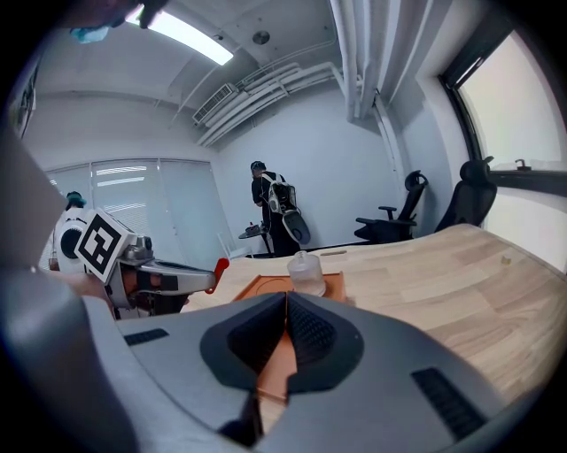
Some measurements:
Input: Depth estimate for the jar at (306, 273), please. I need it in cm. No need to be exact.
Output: Looks like 24 cm.
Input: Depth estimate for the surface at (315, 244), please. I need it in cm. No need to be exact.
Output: Looks like 225 cm.
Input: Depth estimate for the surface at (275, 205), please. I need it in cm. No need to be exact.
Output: Looks like 150 cm.
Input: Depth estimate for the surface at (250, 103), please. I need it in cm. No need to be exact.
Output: Looks like 159 cm.
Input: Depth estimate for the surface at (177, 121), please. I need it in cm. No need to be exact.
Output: Looks like 175 cm.
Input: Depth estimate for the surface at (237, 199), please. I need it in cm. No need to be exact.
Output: Looks like 256 cm.
